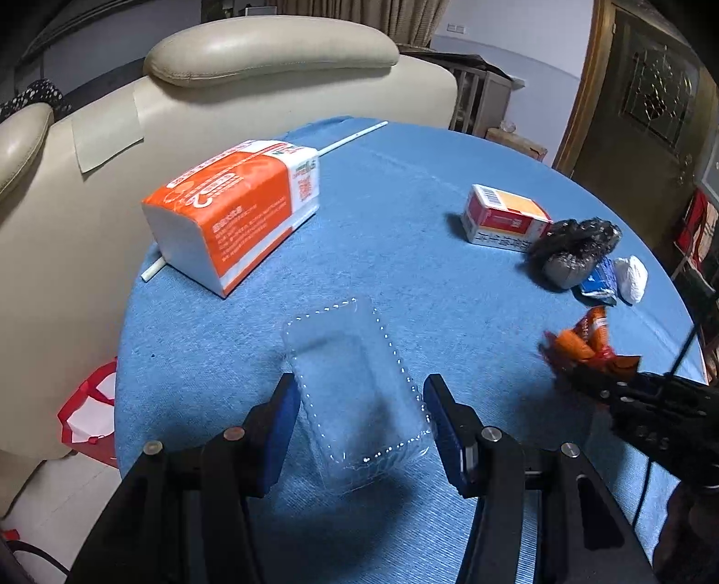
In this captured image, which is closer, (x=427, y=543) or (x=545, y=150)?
(x=427, y=543)

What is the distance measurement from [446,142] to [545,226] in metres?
0.346

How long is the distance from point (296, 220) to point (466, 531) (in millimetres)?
244

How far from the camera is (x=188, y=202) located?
0.466 ft

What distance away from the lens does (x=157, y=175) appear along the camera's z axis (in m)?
0.312

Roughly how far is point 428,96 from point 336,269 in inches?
27.78

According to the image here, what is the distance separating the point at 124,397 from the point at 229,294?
10.7 centimetres

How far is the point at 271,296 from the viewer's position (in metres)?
0.189

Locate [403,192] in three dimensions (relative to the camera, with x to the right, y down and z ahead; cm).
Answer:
(5.0, -11.4, 30.6)

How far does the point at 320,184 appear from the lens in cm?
30.4

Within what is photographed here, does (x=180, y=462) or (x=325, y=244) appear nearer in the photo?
(x=180, y=462)

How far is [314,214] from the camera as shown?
25.9cm

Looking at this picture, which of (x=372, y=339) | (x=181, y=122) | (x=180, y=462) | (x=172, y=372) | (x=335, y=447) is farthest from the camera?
(x=181, y=122)

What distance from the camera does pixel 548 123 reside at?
1.644 metres

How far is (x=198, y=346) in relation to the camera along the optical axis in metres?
0.157

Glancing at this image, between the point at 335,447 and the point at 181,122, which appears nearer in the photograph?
the point at 335,447

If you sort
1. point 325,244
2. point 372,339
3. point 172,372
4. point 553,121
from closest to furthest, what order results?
point 372,339, point 172,372, point 325,244, point 553,121

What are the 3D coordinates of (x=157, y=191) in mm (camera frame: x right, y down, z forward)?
(-146, -75, 157)

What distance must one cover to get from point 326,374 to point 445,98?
35.15 inches

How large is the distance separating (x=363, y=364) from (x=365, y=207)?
20.5 cm

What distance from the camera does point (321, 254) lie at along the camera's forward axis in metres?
0.221

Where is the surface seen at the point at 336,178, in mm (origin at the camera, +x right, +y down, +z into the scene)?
(-27, -137, 318)

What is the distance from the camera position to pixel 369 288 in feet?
0.658
